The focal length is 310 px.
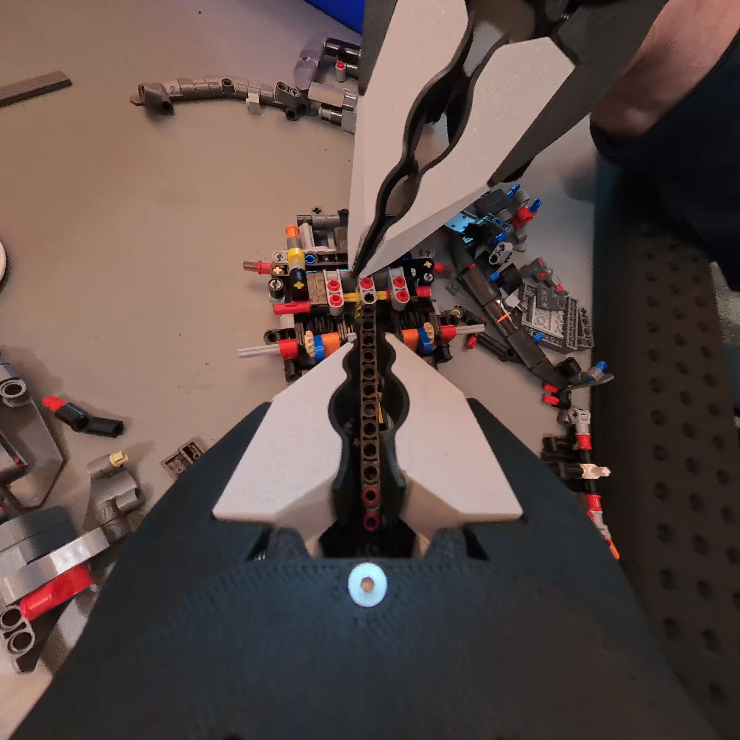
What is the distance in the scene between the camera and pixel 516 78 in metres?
0.105

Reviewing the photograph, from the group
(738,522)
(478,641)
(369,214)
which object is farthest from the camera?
(738,522)

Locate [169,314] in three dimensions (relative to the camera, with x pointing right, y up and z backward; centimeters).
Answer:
(-10.3, 2.9, -15.9)

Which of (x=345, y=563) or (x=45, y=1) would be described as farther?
(x=45, y=1)

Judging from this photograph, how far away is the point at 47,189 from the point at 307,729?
0.810 feet

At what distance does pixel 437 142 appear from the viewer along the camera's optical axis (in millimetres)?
246

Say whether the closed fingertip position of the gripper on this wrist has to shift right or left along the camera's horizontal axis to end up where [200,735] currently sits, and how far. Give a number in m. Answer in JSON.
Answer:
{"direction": "left", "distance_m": 0.020}

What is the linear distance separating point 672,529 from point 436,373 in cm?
17.5

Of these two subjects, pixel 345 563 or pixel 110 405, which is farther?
pixel 110 405

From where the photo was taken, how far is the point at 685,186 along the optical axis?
0.216 m

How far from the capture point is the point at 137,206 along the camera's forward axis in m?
0.172

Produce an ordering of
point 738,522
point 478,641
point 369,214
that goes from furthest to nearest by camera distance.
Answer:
point 738,522
point 369,214
point 478,641

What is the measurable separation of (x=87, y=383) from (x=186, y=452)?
5.5 centimetres

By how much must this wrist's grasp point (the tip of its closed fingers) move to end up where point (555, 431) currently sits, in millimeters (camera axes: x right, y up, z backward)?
(115, -54, -41)

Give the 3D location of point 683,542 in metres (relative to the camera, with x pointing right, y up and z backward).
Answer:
(0.168, -0.092, -0.166)

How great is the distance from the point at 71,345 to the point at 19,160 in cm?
11.1

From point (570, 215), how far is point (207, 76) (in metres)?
0.290

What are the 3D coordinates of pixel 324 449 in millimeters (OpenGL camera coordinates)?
(-11, -20, -78)

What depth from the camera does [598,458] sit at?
187mm

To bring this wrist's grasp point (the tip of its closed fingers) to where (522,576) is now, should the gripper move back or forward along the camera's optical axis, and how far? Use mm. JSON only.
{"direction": "back", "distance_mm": 98}

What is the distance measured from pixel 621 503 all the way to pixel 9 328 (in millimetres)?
318

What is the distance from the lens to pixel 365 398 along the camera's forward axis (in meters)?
0.129

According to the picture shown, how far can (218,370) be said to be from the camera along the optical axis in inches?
6.17

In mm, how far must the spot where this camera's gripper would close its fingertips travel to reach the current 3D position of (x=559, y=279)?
160

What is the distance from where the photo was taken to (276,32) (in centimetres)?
23.9

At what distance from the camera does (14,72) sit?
178 millimetres

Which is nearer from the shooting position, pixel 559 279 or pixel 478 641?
pixel 478 641
